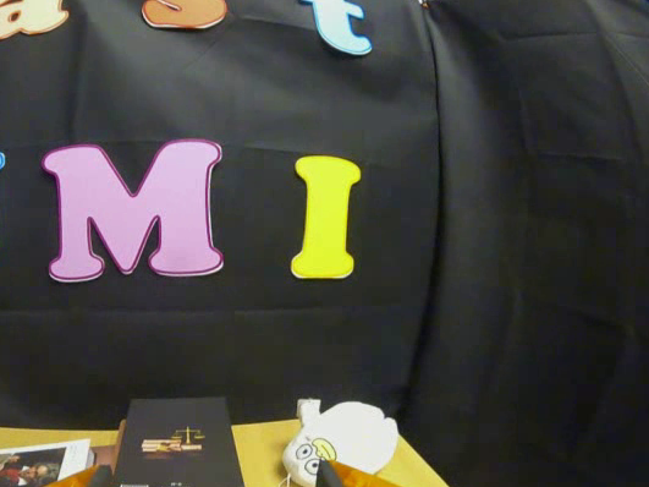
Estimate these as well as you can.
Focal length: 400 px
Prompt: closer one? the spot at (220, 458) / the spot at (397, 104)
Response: spot at (220, 458)

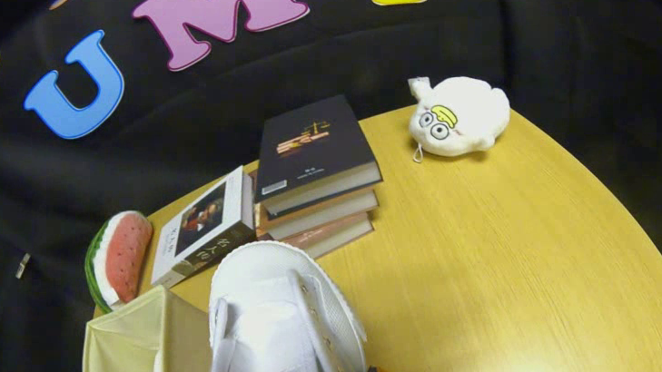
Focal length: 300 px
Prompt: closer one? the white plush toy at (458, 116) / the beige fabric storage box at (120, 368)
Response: beige fabric storage box

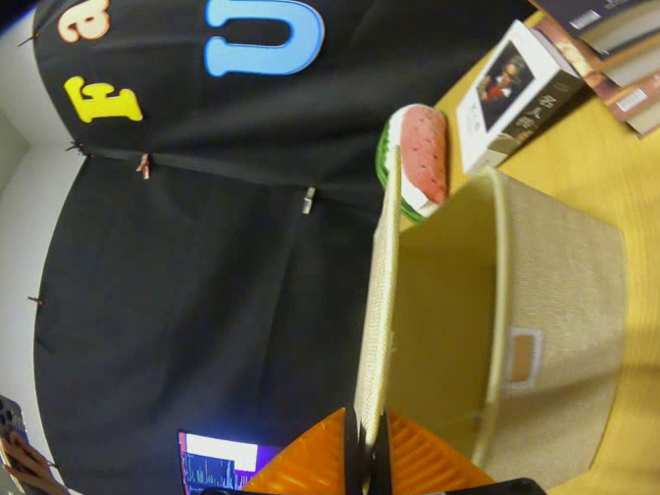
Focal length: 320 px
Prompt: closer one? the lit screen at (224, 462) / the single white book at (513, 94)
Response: single white book

